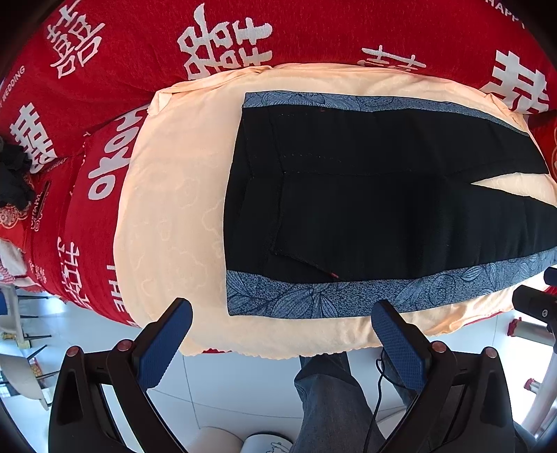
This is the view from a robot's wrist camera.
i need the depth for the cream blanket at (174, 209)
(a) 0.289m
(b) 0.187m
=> a
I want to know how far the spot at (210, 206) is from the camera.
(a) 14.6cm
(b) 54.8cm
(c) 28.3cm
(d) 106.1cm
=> c
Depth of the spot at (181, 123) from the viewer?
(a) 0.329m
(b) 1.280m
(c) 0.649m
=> a
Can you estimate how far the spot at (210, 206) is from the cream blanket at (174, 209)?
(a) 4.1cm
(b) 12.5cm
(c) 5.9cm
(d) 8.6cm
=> c
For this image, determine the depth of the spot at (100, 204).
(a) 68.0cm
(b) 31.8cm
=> b
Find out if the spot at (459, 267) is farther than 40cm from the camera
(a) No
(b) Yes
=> a
